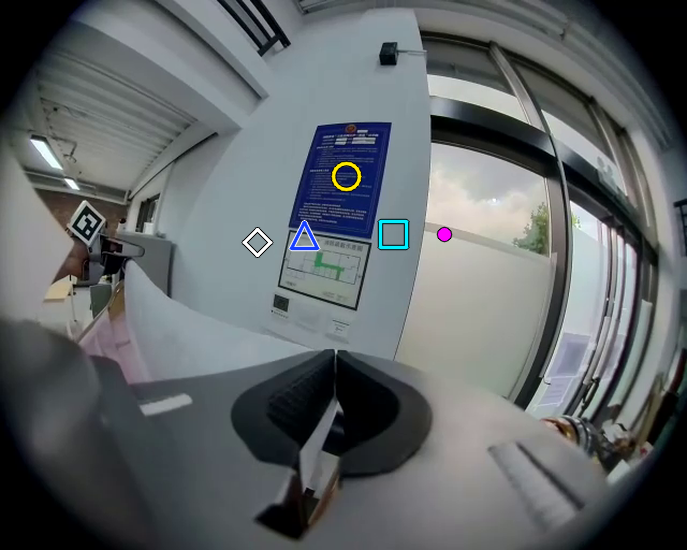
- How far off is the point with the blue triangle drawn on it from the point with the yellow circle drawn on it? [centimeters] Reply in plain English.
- Measured point to point, the point with the yellow circle drawn on it and the point with the blue triangle drawn on it are 24.4 centimeters apart.
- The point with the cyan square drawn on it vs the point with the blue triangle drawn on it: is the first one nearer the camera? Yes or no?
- yes
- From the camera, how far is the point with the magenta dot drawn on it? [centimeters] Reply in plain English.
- In this image, the depth of the point with the magenta dot drawn on it is roughly 71.2 centimeters.
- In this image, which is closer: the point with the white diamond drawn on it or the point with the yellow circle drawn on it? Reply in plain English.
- Comparing the point with the white diamond drawn on it and the point with the yellow circle drawn on it, the smaller distance from the camera belongs to the point with the yellow circle drawn on it.
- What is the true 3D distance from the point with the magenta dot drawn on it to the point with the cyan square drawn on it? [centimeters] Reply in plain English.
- Taking depth into account, the point with the magenta dot drawn on it and the point with the cyan square drawn on it are 44.6 centimeters apart.
